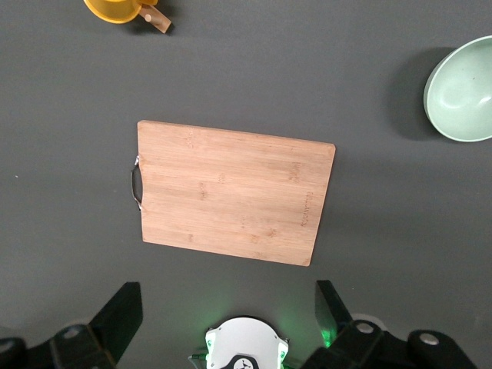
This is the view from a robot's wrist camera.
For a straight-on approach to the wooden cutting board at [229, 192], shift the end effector 2.4 cm to the left and 2.2 cm up.
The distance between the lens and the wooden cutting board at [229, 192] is 52.8 cm.
